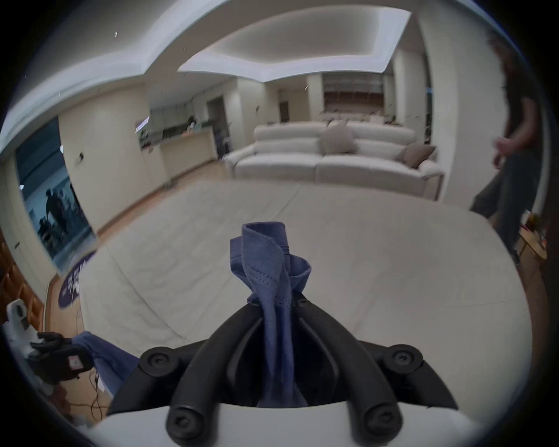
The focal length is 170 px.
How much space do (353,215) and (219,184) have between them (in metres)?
0.95

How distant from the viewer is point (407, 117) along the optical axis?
6.651 feet

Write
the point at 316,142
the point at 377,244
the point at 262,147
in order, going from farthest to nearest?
1. the point at 262,147
2. the point at 316,142
3. the point at 377,244

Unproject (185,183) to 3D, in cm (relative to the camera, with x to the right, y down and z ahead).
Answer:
(-213.2, -91.2, 329.5)

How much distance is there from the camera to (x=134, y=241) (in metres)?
0.63

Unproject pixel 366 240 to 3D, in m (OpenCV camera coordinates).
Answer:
(0.274, 0.052, 0.472)

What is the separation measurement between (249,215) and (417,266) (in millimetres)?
636

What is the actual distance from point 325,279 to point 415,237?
1.209 ft

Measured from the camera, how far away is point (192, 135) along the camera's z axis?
3.32 metres

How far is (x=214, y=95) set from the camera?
4007 millimetres

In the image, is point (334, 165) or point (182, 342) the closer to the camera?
point (182, 342)

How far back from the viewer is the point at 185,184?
10.674 ft

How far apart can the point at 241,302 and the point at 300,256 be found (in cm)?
20.6

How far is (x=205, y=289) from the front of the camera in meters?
0.39

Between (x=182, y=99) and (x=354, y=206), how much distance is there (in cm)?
589.8

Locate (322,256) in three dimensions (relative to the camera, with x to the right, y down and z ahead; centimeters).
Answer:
(12.1, 9.1, 44.6)

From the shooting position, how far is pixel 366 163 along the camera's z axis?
1.49 m

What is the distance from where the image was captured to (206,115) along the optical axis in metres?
4.55

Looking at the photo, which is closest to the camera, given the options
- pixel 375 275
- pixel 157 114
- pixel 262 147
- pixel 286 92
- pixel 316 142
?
pixel 375 275

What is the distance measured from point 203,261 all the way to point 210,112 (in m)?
5.94

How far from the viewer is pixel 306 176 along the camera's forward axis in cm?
177.3

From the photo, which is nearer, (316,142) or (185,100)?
(316,142)

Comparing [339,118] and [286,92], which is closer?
[339,118]
